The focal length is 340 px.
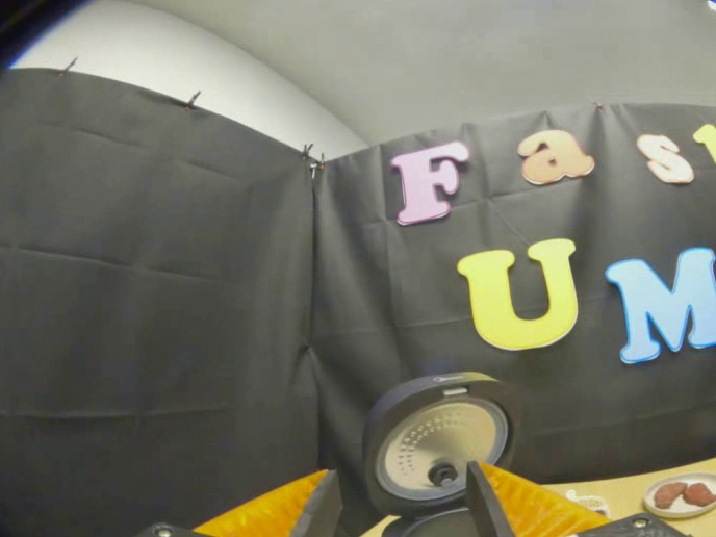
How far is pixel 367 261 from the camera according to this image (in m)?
1.17

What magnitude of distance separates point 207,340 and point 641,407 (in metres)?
1.22

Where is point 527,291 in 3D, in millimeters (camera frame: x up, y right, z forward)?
(-66, 475, 850)

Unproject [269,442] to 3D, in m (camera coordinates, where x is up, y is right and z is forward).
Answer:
(-0.573, -0.284, 0.840)

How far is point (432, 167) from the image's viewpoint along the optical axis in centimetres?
122.2

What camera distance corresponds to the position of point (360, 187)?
1.35m

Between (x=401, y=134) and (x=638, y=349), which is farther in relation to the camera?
(x=401, y=134)

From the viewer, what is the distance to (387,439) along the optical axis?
0.37 metres

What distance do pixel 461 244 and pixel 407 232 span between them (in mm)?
206

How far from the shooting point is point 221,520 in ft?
0.28

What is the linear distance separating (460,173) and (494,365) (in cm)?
77.4

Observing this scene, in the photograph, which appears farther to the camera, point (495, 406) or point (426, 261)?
point (426, 261)

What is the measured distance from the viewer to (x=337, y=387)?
1023 mm

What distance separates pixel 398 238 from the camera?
1.15 metres

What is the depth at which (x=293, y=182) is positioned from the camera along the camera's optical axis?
1427 mm

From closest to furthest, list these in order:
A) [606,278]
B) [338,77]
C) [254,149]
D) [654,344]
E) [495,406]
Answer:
[495,406] < [654,344] < [606,278] < [254,149] < [338,77]

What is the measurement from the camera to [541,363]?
2.486ft

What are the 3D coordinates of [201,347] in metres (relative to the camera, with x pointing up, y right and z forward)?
(-0.233, -0.445, 0.835)

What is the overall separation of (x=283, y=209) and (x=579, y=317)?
1.14 m

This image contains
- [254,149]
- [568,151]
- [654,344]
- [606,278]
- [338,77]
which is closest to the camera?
[654,344]

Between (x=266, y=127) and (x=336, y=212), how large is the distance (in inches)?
67.00

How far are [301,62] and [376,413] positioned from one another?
3535mm
